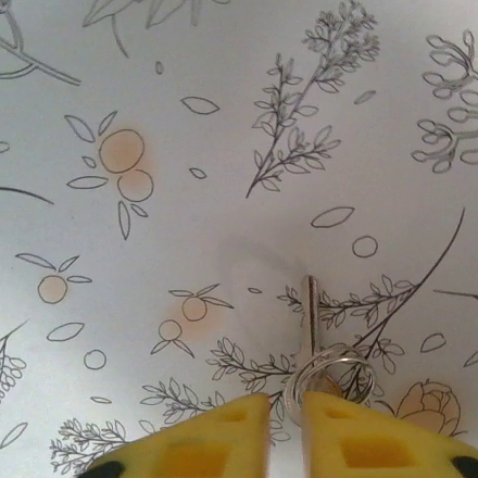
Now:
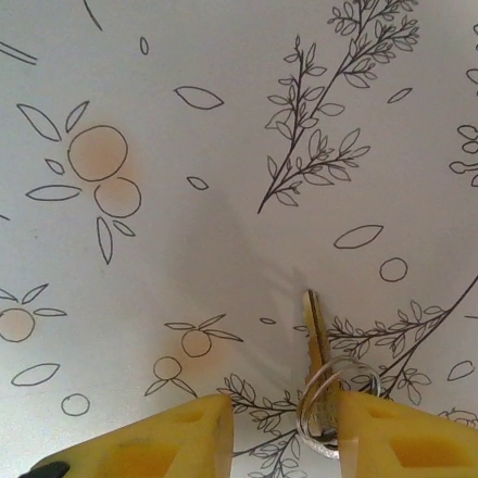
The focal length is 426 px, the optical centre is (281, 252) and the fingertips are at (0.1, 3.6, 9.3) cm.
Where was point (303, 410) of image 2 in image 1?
[298, 381]
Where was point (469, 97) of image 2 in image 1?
[426, 96]
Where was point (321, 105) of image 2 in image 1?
[298, 108]
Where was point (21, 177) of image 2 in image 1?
[64, 171]
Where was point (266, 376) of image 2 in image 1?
[253, 340]
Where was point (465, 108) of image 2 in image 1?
[423, 105]
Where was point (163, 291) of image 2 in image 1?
[168, 263]
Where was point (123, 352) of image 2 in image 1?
[135, 314]
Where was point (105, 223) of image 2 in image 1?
[125, 206]
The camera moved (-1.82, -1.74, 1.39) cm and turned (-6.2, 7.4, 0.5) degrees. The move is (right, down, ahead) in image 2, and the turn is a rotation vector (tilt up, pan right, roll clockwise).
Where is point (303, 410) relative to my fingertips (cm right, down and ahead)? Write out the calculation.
Match in image 1: (298, 381)
Lens distortion: small
Without the rotation = (298, 381) rotated by (6.2, -7.4, -0.5) degrees = (244, 332)
Disparity in y = 332 - 410 = -78 px
Pixels from centre = 332 - 252 = 80 px
Depth = (focal length * move down - pixels from centre * move ahead) / disparity = (426 * (-1.74) - 80 * 1.39) / (-78) = (-741.24 - 111.2) / (-78) = -852.44 / (-78) = 10.9 cm
Right of the camera = (x - centre x) * depth / focal length = (303 - 281) * 10.9 / 426 = 0.6 cm
Down from the camera = (y - centre y) * depth / focal length = (410 - 252) * 10.9 / 426 = 4.0 cm
From the fingertips = (right, down, depth) - fingertips = (0.6, 4.0, 10.9) - (0.1, 3.6, 9.3) = (0.5, 0.4, 1.6) cm
Would closing now pinch that exact spot? maybe
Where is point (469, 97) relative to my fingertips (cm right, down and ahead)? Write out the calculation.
Match in image 1: (426, 96)
Lens distortion: small
Without the rotation = (426, 96) rotated by (6.2, -7.4, -0.5) degrees = (370, 47)
Disparity in x = 370 - 469 = -99 px
Pixels from centre = 370 - 281 = 89 px
Depth = (focal length * move right - pixels from centre * move ahead) / disparity = (426 * (-1.82) - 89 * 1.39) / (-99) = (-775.32 - 123.71) / (-99) = -899.03 / (-99) = 9.1 cm
Right of the camera = (x - centre x) * depth / focal length = (469 - 281) * 9.1 / 426 = 4.0 cm
Down from the camera = (y - centre y) * depth / focal length = (97 - 252) * 9.1 / 426 = -3.3 cm
From the fingertips = (right, down, depth) - fingertips = (4.0, -3.3, 9.1) - (0.1, 3.6, 9.3) = (3.9, -6.9, -0.2) cm
Would closing now pinch that exact spot? no
